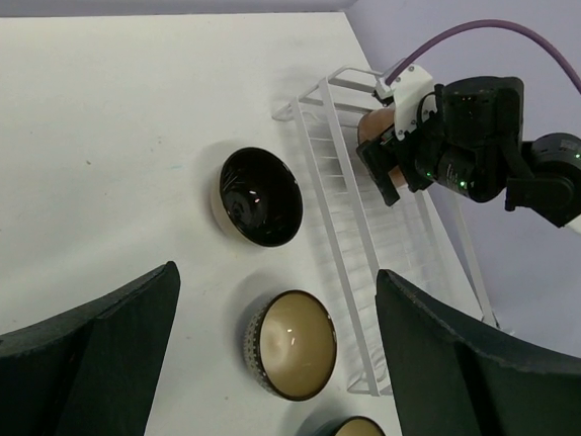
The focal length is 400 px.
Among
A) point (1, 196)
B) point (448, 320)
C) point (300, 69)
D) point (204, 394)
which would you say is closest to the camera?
point (448, 320)

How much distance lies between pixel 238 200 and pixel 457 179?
24.3 cm

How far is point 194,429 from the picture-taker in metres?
0.372

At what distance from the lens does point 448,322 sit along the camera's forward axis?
0.302 ft

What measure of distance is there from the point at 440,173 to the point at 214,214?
0.851ft

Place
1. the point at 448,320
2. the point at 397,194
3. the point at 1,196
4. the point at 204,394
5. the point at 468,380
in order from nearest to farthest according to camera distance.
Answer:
the point at 468,380 < the point at 448,320 < the point at 1,196 < the point at 204,394 < the point at 397,194

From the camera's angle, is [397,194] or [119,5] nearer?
[119,5]

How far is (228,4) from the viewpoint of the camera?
561 mm

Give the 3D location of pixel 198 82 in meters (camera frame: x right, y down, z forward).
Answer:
(-0.113, -0.167, 0.492)

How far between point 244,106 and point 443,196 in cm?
49.7

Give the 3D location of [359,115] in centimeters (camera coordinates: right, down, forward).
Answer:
(12.5, -18.3, 71.6)

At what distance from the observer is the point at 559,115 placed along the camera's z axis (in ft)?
2.210

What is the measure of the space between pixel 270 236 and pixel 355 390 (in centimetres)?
24.5

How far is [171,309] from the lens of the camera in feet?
0.467

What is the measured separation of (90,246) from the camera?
35.5 cm

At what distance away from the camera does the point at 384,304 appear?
13.4 cm

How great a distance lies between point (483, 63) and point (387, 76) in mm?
374

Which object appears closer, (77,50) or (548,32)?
(77,50)

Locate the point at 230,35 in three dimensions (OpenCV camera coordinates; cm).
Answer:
(-8.3, -25.2, 55.3)

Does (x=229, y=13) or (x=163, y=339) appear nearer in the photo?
(x=163, y=339)

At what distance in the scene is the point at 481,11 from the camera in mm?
685

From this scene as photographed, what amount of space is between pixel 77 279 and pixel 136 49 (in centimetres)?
26.4

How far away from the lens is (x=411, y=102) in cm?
46.6
